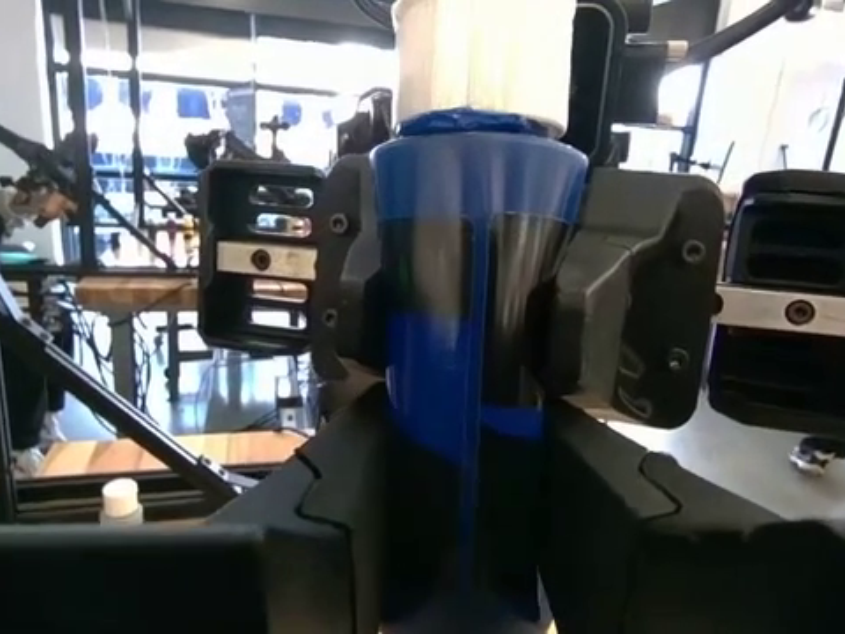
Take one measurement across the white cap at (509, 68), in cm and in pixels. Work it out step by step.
Real size ≈ 2.6 cm
Edges: (400, 68), (569, 68)
Apparent size = 569 - 400 = 169 px
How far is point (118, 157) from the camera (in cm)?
254.7
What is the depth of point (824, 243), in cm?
14.1
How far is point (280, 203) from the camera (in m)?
0.177
